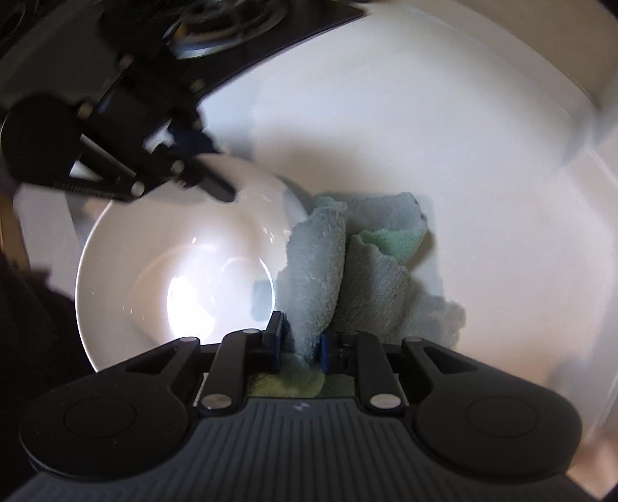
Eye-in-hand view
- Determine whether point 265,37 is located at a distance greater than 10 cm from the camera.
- yes
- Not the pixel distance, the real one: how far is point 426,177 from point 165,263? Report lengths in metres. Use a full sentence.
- The segment joining point 426,177 and point 165,263 has a length of 0.240 m.
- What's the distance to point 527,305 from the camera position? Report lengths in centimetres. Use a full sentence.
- Relative to the camera, point 527,305 sits at a depth of 20.3 cm.
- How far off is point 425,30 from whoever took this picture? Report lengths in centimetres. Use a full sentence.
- The camera sees point 425,30 at a depth of 32.4 cm.
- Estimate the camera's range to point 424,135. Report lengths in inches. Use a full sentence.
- Point 424,135 sits 10.3 in from the camera.
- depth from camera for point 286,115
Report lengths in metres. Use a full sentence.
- In camera coordinates, point 286,115 has a depth of 0.275 m.
